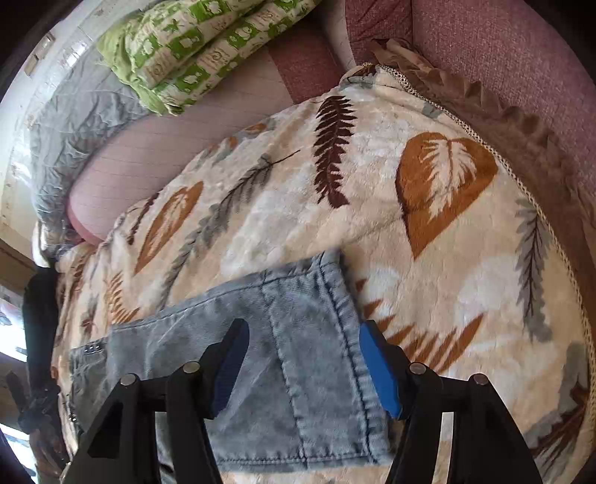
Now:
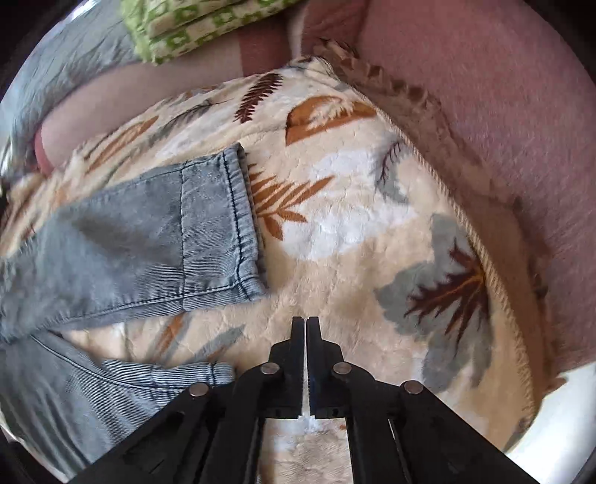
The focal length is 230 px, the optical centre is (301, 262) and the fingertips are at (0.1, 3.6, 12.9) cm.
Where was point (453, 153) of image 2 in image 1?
[586, 229]
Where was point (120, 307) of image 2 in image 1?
[234, 461]
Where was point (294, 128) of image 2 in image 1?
[413, 216]
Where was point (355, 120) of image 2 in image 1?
[485, 189]
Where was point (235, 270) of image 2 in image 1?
[363, 440]
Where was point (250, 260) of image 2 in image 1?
[382, 436]
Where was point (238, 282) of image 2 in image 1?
[369, 454]
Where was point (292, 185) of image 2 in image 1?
[436, 338]
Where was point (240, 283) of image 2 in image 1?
[371, 455]
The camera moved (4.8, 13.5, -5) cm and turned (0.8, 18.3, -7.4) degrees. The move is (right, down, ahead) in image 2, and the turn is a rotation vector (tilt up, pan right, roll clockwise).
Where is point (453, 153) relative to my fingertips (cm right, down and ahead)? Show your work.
Same point in image 1: (586, 229)
Lens distortion: too large to triangulate
Depth by eye ≈ 20.9 cm
Right of the camera ≈ 18.4 cm
Down from the camera ≈ -13.1 cm
From the fingertips = (right, down, depth) − fingertips = (18.4, -13.1, 20.9) − (0.1, 3.6, 12.9) = (18.3, -16.7, 8.0) cm
Between the fingers? no
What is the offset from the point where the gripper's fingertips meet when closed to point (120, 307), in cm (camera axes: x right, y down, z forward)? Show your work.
Same point in image 1: (234, 461)
Lens distortion: too large to triangulate
Depth by eye ≈ 14.5 cm
Right of the camera ≈ -15.3 cm
Down from the camera ≈ 3.8 cm
From the fingertips = (right, down, depth) − fingertips = (-15.3, 3.8, 14.5) − (0.1, 3.6, 12.9) = (-15.4, 0.2, 1.6) cm
Between the fingers? no
